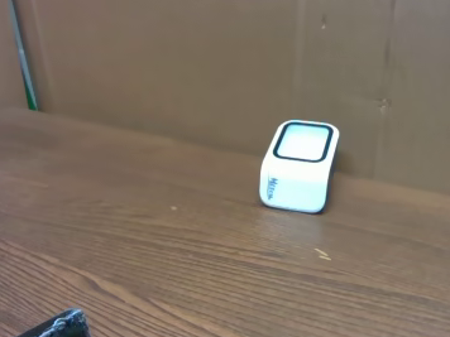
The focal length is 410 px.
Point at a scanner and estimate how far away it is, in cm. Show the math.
Location: (300, 167)
Edges: (263, 159), (331, 171)
Size in the image = sqrt((331 - 263)^2 + (171 - 159)^2) = 69 px
True size ≈ 9.2 cm
Distance from the camera = focal length * true size / size in the image = 410 * 9.2 / 69 = 54.7 cm
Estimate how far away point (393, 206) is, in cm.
56.6
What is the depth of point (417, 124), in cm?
59.6
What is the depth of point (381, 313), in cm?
37.3
